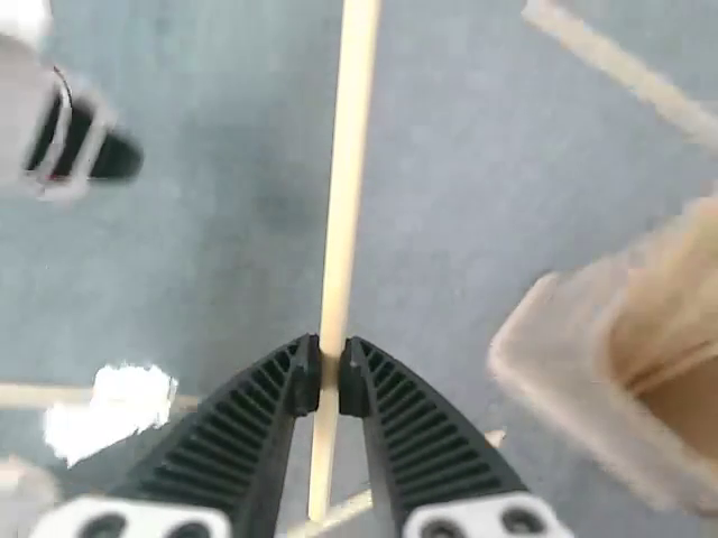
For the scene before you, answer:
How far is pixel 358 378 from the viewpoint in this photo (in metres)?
0.120

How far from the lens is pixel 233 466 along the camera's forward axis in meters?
0.088

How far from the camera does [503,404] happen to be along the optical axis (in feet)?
0.995

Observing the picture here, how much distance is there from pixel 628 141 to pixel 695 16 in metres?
0.100

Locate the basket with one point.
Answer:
(572, 369)

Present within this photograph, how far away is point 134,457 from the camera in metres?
0.311

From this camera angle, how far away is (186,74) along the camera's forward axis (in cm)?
35.0

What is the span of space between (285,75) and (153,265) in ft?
0.507

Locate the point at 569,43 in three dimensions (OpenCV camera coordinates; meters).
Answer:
(0.132, -0.150, 0.336)

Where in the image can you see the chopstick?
[342, 202]

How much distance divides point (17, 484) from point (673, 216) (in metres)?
0.439

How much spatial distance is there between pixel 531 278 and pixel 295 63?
0.212 m

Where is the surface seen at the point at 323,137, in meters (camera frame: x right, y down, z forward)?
(-0.030, -0.088, 0.337)

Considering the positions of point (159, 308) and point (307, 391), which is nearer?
point (307, 391)

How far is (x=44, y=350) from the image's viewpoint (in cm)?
32.6

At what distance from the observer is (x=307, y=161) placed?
0.335 m

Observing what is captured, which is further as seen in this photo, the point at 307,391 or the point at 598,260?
the point at 598,260

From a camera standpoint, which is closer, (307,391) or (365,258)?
(307,391)

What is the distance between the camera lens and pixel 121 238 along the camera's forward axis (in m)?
0.335
